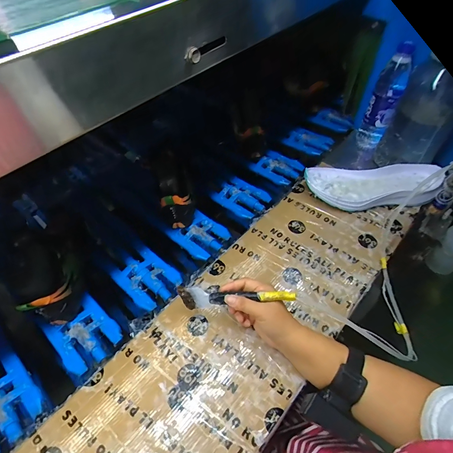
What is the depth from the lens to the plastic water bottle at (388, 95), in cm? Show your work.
Edges: (410, 41), (361, 148)
Real size across the view ≈ 25.0 cm
Size in pixels = √((410 − 361)² + (148 − 41)²) = 118 px
Focal length ≈ 300 px
Depth = focal length × real size ÷ size in pixels = 300 × 25.0 ÷ 118 = 63.6 cm
